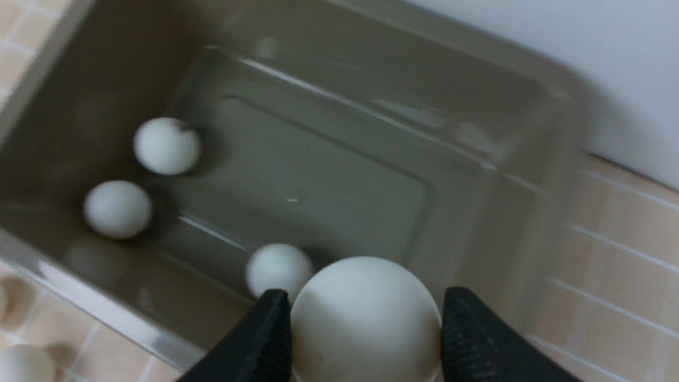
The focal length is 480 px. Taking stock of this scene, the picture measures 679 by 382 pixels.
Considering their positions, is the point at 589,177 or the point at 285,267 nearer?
the point at 285,267

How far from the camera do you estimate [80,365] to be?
31.7cm

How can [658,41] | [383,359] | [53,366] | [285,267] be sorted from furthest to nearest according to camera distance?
[53,366] > [285,267] > [658,41] > [383,359]

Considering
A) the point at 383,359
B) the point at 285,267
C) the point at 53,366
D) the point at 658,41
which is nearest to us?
the point at 383,359

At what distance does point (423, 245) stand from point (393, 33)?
0.134 meters

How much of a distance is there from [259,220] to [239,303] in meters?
0.056

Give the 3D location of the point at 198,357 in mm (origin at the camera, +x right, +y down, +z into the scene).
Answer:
(-70, 73, 224)

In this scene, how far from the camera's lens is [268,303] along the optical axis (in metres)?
0.106

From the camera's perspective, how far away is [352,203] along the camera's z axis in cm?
32.7

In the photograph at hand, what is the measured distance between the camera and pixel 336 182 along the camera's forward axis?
0.332 meters

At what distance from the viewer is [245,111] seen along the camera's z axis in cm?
35.1

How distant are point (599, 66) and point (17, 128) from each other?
0.316m

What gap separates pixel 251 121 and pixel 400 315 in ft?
0.885

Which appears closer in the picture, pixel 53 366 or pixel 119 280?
pixel 119 280

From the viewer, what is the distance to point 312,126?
1.129ft

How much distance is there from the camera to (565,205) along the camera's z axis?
22.9cm

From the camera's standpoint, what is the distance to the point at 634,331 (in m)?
0.292

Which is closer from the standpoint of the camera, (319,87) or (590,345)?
(590,345)

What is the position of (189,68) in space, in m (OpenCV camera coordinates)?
(-0.121, -0.099, 0.364)

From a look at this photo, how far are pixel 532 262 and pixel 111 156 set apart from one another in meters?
0.279

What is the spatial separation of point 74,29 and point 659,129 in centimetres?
33.8

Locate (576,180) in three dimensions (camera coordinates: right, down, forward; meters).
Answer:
(0.109, -0.009, 0.232)

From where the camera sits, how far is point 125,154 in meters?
0.343
